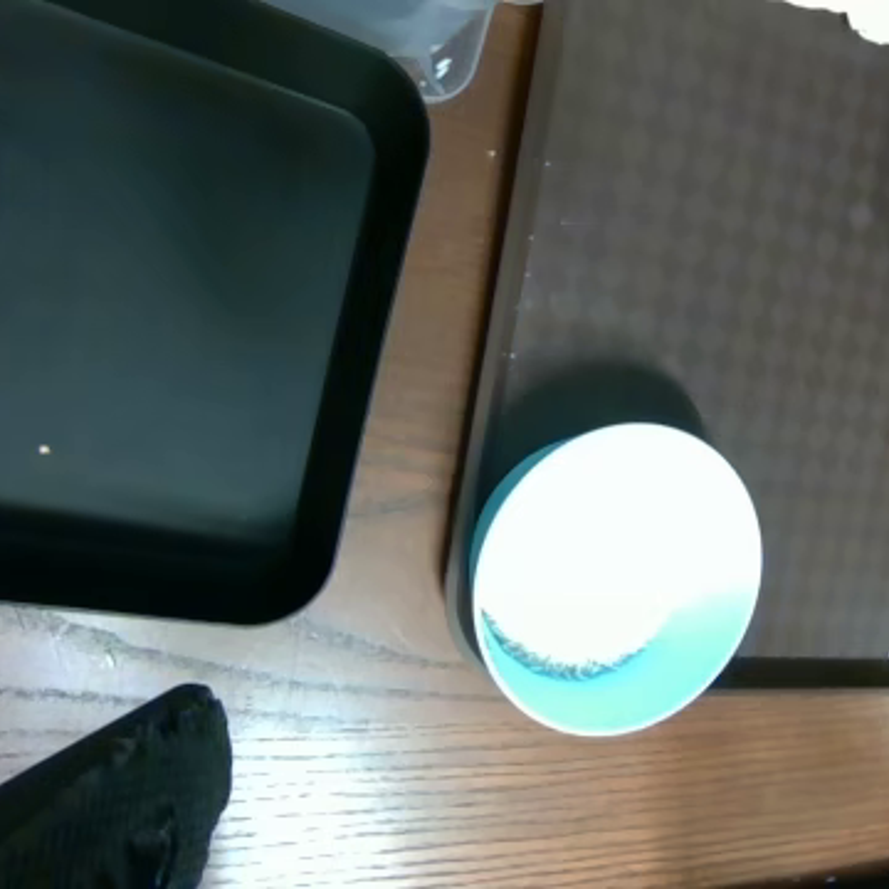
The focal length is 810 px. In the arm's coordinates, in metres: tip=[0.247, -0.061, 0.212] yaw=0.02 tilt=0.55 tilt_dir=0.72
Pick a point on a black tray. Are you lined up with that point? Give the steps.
Black tray: at (70, 295)
Where the gripper would land: (314, 475)
Gap right in the picture ≈ -0.074 m
Gap up in the picture ≈ 0.061 m
Picture right, in the arm's axes = (cos(yaw), sin(yaw)) = (cos(0.02), sin(0.02)) = (1.000, 0.020)
Picture up, in the arm's axes = (-sin(yaw), cos(yaw)) = (-0.020, 1.000)
Move = gap right × picture right + gap up × picture up = -0.074 × (1.000, 0.020) + 0.061 × (-0.020, 1.000) = (-0.075, 0.060) m
Goal = tip + move = (0.247, -0.061) + (-0.075, 0.060) = (0.172, -0.001) m
Length of the move = √((-0.075)² + 0.060²) = 0.096 m
Lined up (within 0.02 m)? 0.096 ≥ 0.02, so no
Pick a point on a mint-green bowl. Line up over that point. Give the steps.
Mint-green bowl: at (618, 581)
Where the gripper would land: (314, 475)
Gap right in the picture ≈ 0.120 m
Gap up in the picture ≈ -0.050 m
Picture right, in the arm's axes = (cos(yaw), sin(yaw)) = (cos(0.02), sin(0.02)) = (1.000, 0.020)
Picture up, in the arm's axes = (-sin(yaw), cos(yaw)) = (-0.020, 1.000)
Move = gap right × picture right + gap up × picture up = 0.120 × (1.000, 0.020) + (-0.050) × (-0.020, 1.000) = (0.121, -0.048) m
Goal = tip + move = (0.247, -0.061) + (0.121, -0.048) = (0.368, -0.109) m
Length of the move = √(0.121² + (-0.048)²) = 0.130 m
Lined up before the move (within 0.02 m)? 0.130 ≥ 0.02, so no
